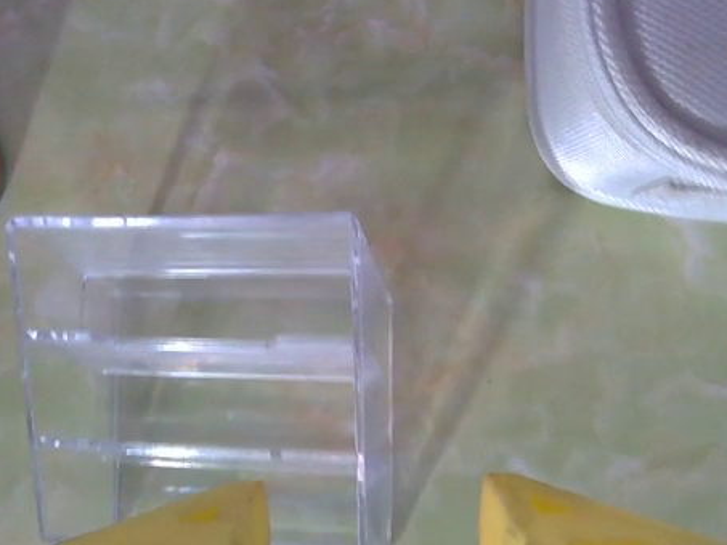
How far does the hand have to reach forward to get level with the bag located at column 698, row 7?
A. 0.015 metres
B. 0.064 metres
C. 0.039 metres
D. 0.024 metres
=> B
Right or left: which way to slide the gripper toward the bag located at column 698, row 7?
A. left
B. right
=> B
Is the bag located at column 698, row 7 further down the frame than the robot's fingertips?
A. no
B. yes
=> A
